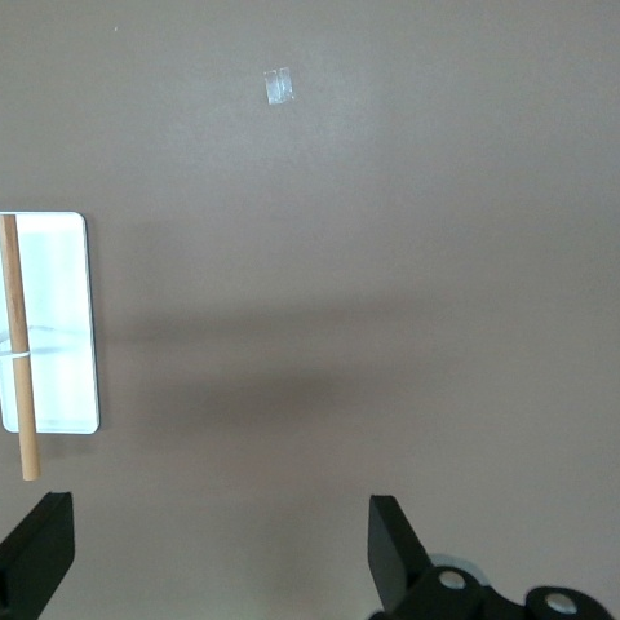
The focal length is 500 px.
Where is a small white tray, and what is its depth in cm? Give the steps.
Location: (51, 238)
Endpoints: (31, 214), (48, 432)
Size in the image = √((48 − 31)² + (432 − 214)²) = 219 px
Real size ≈ 23.7 cm
Depth = focal length × real size / size in the image = 500 × 23.7 / 219 = 54.1 cm
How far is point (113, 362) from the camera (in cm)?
53.7
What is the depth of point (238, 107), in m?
0.477
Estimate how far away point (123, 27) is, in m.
0.464
